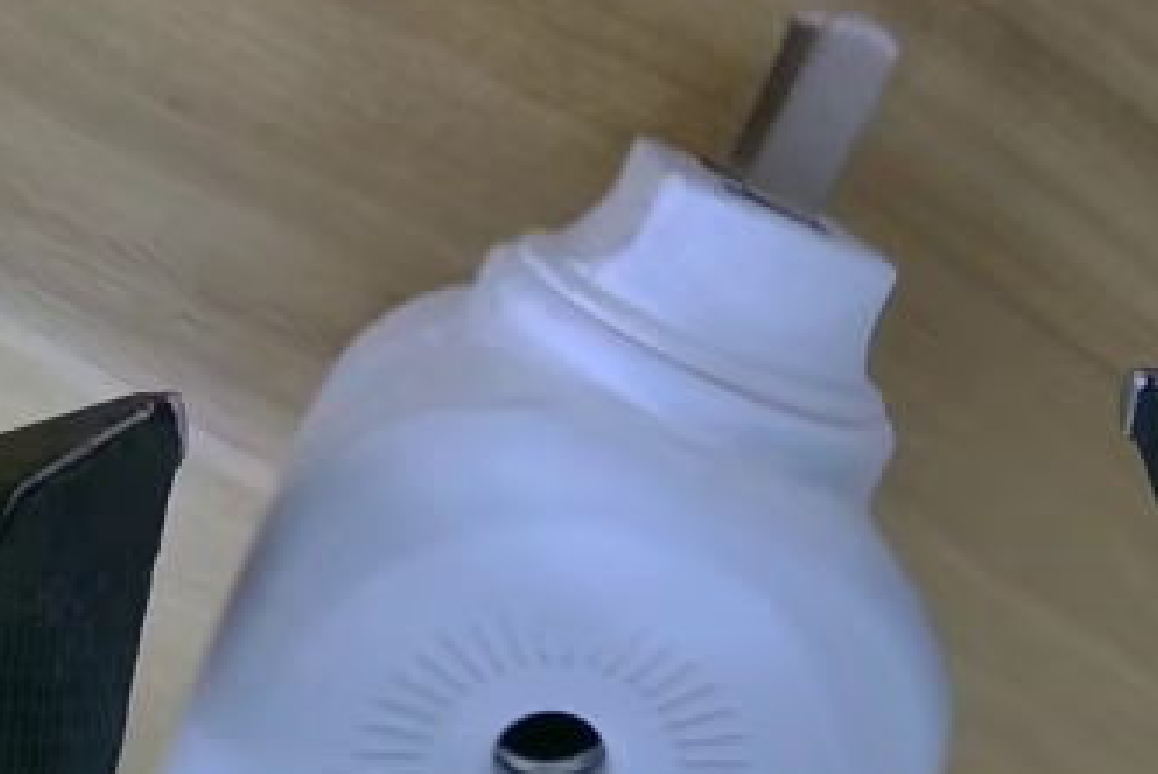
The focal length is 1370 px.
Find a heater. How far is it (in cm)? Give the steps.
Location: (568, 765)
Opposite edges: (317, 410), (942, 676)
Size in pixels = sqrt((942 - 317)**2 + (676 - 410)**2) = 679 px
Physical size ~ 4.8 cm
Distance = focal length * physical size / size in pixels = 1370 * 4.8 / 679 = 9.7 cm
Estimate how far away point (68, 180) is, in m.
0.128
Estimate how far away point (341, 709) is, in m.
0.090
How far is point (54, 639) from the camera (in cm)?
7.7
